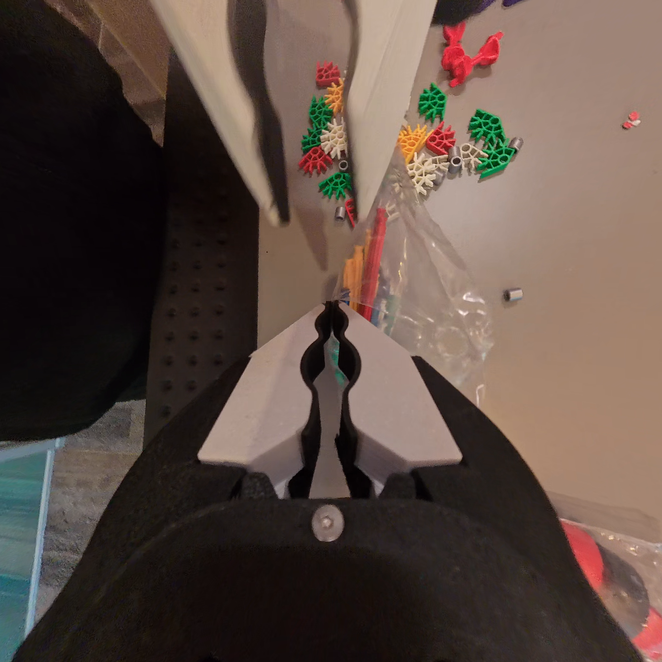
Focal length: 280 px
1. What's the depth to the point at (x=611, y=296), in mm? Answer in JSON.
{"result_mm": 205}
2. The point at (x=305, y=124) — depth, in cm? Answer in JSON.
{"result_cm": 27.3}
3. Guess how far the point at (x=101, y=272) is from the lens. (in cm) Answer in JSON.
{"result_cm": 20.7}
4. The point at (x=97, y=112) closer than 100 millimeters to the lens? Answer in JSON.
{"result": false}
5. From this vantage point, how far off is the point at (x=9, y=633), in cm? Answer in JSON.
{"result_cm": 135.0}
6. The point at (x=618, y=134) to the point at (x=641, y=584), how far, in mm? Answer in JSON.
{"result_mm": 306}
